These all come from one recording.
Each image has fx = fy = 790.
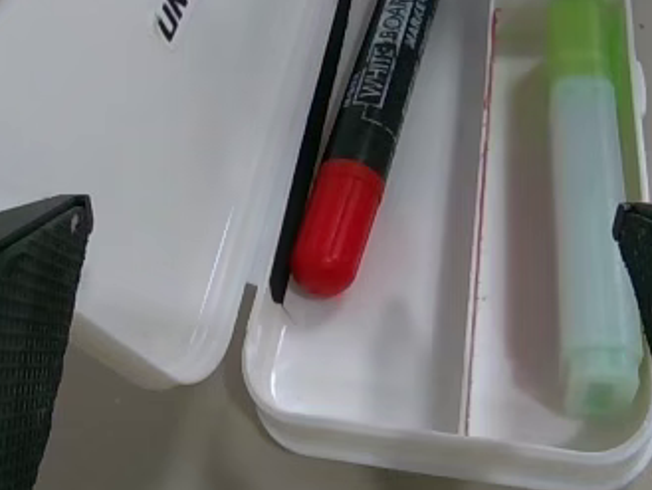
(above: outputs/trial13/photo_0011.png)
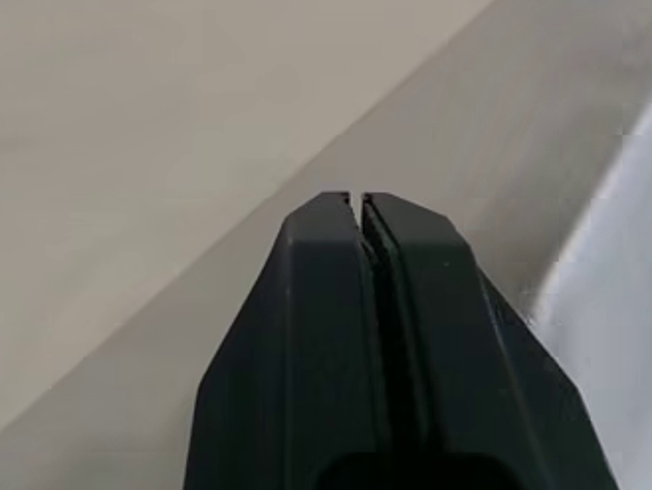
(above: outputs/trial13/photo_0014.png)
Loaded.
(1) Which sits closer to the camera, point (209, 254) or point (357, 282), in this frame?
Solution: point (357, 282)
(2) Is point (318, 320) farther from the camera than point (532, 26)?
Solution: no
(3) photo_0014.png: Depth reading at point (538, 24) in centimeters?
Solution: 40.5
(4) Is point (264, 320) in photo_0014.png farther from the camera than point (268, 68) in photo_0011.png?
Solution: no
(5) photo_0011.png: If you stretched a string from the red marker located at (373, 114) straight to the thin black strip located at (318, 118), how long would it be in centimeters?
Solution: 1.6
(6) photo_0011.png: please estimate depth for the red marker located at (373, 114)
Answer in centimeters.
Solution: 20.8
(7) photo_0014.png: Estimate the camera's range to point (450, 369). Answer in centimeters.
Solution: 6.5
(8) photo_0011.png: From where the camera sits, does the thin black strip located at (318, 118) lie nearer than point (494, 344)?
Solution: no
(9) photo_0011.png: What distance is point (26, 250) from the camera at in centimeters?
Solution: 8.1
